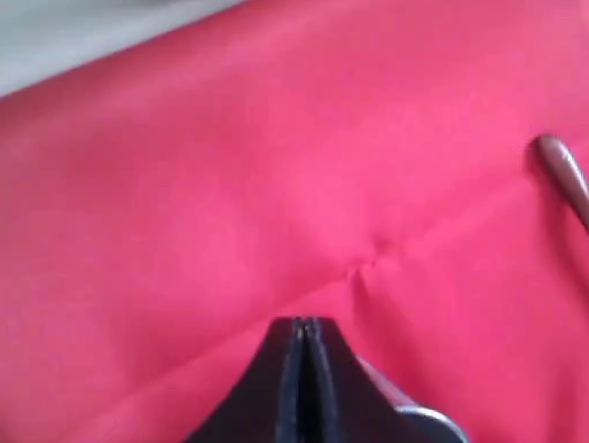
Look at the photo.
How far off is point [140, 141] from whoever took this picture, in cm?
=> The depth is 24.0 cm.
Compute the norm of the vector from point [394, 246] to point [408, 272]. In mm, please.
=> The distance is about 17 mm.
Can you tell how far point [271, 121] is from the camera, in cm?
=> 26.2 cm from the camera.
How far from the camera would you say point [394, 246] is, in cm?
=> Somewhere near 28.7 cm.
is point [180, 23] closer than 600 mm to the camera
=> yes
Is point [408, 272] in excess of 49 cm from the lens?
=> no
